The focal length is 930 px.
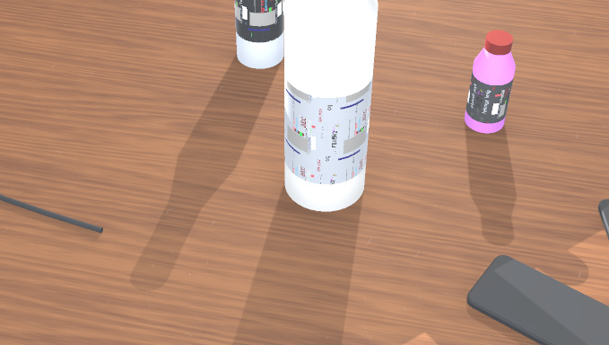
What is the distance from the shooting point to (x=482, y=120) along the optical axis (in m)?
1.084

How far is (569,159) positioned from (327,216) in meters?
0.294

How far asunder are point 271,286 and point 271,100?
29.1 cm

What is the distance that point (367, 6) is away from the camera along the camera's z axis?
850 mm

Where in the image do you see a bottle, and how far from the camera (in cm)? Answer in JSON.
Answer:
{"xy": [491, 84], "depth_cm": 104.7}

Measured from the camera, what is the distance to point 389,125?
1.104 m

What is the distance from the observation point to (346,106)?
0.905m

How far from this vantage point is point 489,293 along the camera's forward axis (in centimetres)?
90.9

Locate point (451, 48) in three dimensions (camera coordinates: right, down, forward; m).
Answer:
(0.192, -0.163, 1.219)

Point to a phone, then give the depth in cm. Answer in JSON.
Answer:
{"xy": [557, 316], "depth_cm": 88.9}

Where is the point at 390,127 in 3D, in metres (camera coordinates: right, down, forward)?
(0.102, -0.053, 1.102)

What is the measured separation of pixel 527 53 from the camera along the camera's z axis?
121.3 cm

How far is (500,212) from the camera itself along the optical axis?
39.42 inches

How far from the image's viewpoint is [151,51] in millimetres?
1204

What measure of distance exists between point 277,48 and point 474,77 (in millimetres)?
257
